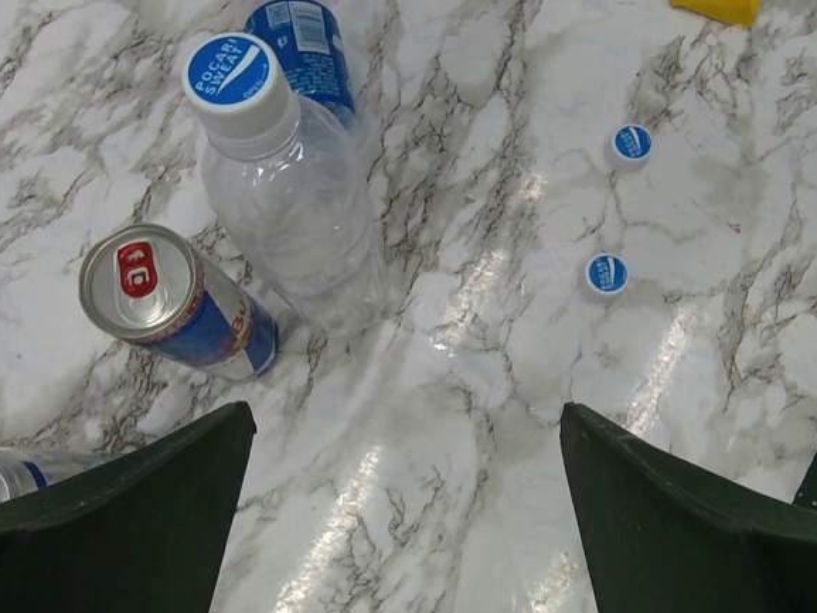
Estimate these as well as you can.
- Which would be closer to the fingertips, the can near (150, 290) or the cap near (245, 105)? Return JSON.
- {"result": "cap"}
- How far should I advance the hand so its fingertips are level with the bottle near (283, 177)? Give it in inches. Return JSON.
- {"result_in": 3.5}
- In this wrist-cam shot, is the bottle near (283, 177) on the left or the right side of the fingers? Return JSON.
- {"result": "left"}
